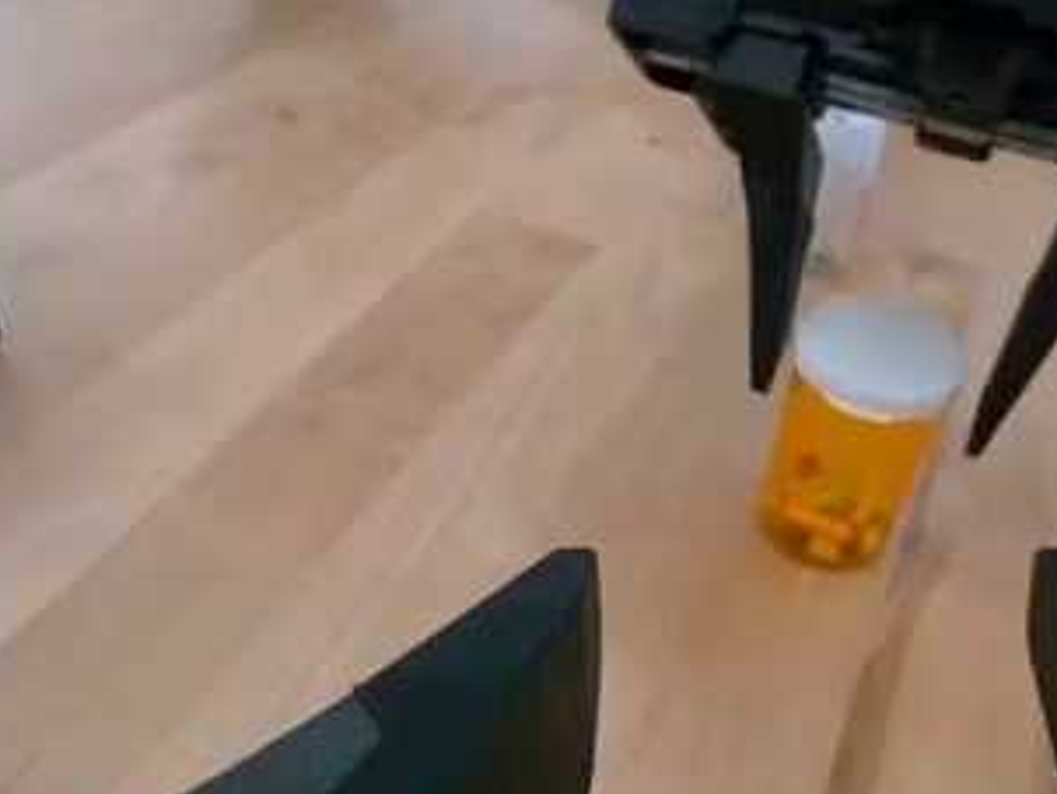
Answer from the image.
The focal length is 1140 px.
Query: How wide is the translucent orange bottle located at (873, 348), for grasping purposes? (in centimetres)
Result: About 4.0 centimetres.
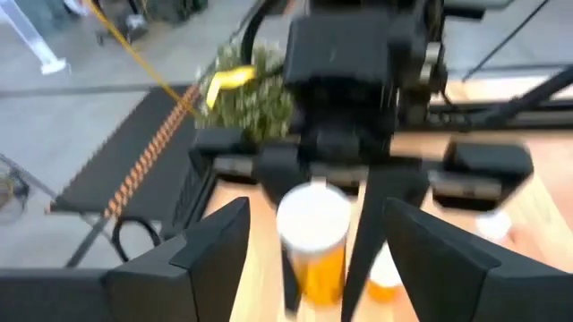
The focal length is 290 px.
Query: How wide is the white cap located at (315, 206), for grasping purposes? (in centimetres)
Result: About 2.5 centimetres.
